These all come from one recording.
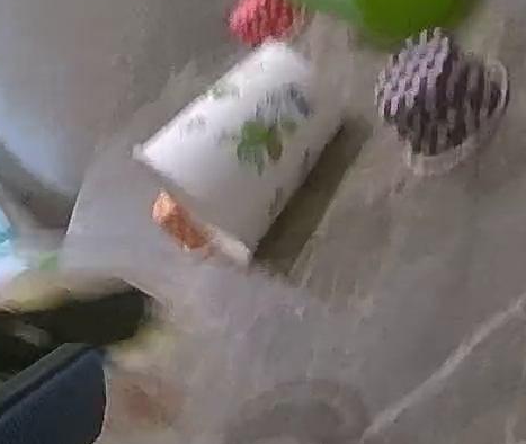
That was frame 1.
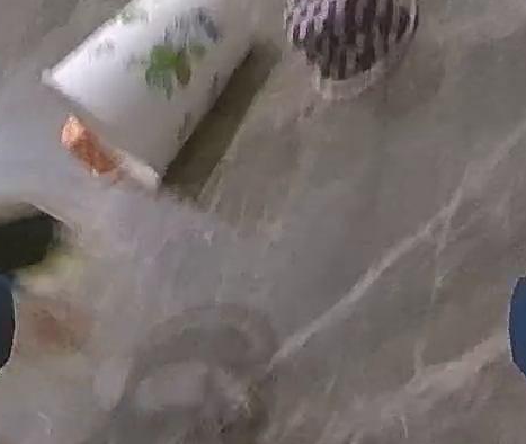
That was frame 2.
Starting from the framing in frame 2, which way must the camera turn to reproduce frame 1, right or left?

left

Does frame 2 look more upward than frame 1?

no

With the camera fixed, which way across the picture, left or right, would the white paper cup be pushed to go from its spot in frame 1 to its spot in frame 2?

left

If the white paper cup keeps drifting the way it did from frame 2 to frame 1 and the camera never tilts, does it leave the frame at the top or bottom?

bottom

